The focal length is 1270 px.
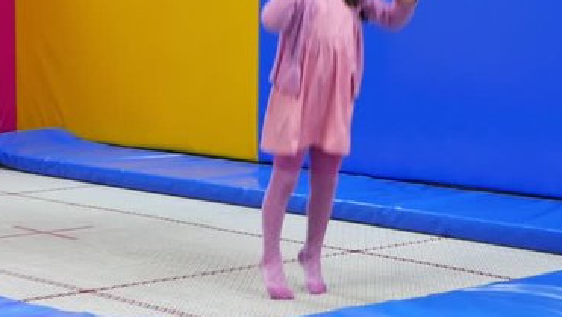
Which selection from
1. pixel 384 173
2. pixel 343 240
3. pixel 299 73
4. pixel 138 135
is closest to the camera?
pixel 299 73

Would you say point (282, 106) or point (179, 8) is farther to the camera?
point (179, 8)

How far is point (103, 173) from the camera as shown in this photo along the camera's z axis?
5480mm

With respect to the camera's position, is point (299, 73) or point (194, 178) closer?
point (299, 73)

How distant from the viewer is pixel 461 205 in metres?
4.43

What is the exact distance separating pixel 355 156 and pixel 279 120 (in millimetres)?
2040

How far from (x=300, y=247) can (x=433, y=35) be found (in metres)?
1.26

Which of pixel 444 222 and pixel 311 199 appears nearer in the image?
pixel 311 199

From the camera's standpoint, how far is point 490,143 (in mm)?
4753

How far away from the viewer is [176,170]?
5.36 m

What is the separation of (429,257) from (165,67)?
2508 mm

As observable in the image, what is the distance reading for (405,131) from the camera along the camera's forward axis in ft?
16.5

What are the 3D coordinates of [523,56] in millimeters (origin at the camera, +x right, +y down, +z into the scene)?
(879, -368, 4620)

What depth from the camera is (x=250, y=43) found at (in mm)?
5632

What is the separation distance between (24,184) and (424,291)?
8.51 feet

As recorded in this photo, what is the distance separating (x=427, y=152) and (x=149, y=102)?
1.75m

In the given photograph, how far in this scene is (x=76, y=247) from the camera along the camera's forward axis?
4055 millimetres

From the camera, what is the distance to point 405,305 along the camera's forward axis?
8.85 ft

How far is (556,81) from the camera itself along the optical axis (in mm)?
4524

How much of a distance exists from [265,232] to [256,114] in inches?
93.4

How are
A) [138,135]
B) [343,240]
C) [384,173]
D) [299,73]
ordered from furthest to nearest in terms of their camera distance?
[138,135] → [384,173] → [343,240] → [299,73]

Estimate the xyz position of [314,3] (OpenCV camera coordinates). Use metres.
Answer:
(0.08, -0.38, 3.15)

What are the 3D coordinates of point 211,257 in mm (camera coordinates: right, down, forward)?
(-214, 302, 3906)
